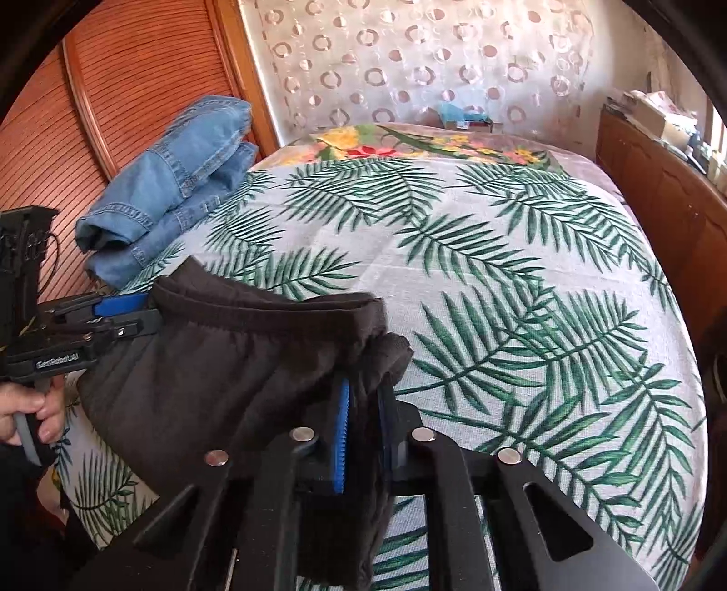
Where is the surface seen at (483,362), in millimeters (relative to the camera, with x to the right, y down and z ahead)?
(63, 25, 131)

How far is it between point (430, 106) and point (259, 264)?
1.868 meters

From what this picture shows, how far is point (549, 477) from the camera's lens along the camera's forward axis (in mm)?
88

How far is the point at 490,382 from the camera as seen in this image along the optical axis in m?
0.124

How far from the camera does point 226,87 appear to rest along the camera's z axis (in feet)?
2.686

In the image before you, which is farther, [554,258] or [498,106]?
[498,106]

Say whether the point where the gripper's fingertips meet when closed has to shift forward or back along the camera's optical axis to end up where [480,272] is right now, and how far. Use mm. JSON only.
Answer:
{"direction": "forward", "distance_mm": 40}

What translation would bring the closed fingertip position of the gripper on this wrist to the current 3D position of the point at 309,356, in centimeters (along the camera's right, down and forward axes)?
(-2.4, -1.7, 0.0)

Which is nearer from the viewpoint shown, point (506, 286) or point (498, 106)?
point (506, 286)

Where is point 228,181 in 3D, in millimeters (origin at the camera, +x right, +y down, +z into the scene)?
(-167, -170, 309)

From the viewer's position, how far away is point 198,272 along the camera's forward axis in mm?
201

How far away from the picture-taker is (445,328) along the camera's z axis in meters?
0.148

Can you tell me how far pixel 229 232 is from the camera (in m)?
0.261

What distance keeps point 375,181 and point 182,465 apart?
0.289 m

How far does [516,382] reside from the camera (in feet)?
0.397

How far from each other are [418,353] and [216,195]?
1.018 ft

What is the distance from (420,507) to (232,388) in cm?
10.4

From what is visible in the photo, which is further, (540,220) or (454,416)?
(540,220)

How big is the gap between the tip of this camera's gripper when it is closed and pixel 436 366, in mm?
39

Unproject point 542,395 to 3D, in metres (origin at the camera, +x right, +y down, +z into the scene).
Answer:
(0.090, 0.040, 0.113)

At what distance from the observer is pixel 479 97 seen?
127.4 cm

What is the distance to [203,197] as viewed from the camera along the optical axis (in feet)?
0.940

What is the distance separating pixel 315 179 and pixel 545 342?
0.939 ft

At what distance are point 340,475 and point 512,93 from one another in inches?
79.50

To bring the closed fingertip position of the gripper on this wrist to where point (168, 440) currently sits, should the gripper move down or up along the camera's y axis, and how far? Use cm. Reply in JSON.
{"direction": "down", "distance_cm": 3.0}

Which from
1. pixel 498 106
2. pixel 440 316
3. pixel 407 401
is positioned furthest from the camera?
pixel 498 106

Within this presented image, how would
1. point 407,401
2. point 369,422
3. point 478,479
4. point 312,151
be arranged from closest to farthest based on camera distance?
point 478,479 < point 369,422 < point 407,401 < point 312,151
